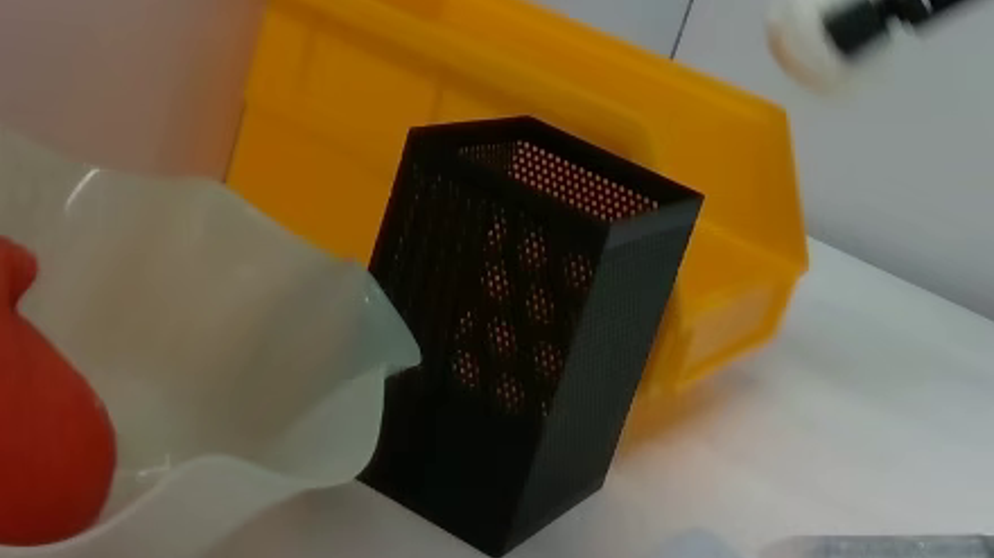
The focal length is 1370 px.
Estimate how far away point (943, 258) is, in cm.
88.9
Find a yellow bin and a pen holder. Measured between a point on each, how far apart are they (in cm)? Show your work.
Yellow bin: at (446, 71), depth ≈ 50.7 cm
Pen holder: at (520, 355), depth ≈ 39.8 cm
Difference across the image ≈ 9.7 cm
Depth difference = 50.7 − 39.8 = 10.9 cm
Distance = √(difference across the image² + depth difference²) = √(9.7² + 10.9²) = 14.6 cm
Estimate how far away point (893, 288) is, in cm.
85.2
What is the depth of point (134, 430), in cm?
39.9
